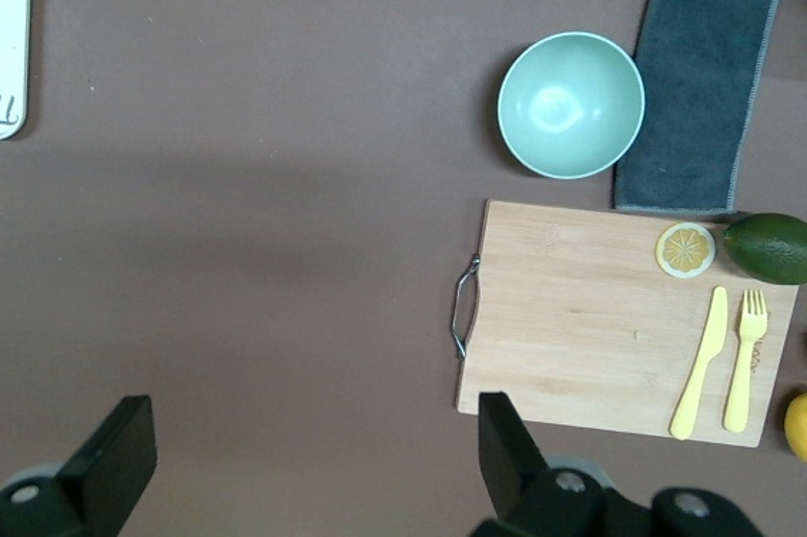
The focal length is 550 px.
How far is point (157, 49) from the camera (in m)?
0.562
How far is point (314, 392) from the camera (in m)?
0.615
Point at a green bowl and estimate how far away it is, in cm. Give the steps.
Pixel: (571, 107)
Endpoints: (498, 106), (643, 106)
Size in pixels = 643 - 498 = 145 px
True size ≈ 13.1 cm
Distance from the camera = focal length * true size / size in pixels = 550 * 13.1 / 145 = 49.7 cm
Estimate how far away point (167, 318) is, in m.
0.609
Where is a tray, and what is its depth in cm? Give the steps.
Pixel: (583, 331)
Endpoints: (616, 431), (643, 217)
Size in pixels = sqrt((643 - 616)^2 + (431 - 217)^2) = 216 px
True size ≈ 23.6 cm
Distance from the camera = focal length * true size / size in pixels = 550 * 23.6 / 216 = 60.1 cm
